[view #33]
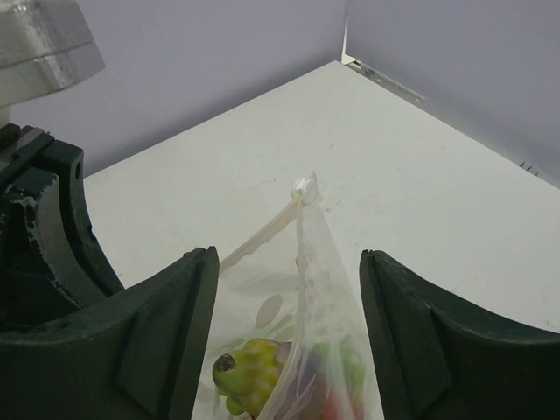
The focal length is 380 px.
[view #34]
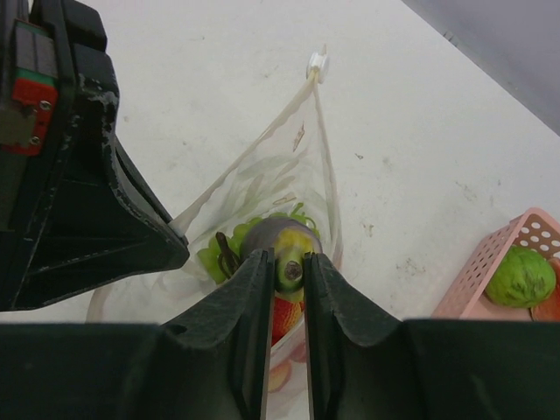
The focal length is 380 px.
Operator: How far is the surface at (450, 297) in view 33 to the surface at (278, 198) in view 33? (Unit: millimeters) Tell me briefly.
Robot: approx 459 millimeters
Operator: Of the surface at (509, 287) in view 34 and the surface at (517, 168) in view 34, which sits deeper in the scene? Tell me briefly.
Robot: The surface at (517, 168) in view 34, I'd say.
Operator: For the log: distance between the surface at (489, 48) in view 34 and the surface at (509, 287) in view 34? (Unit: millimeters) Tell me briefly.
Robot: Roughly 413 millimeters in a straight line.
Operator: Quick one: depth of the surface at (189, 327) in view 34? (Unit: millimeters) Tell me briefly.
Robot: 74 millimeters, roughly.
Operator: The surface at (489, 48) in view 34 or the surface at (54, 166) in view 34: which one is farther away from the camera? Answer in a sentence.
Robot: That's the surface at (489, 48) in view 34.
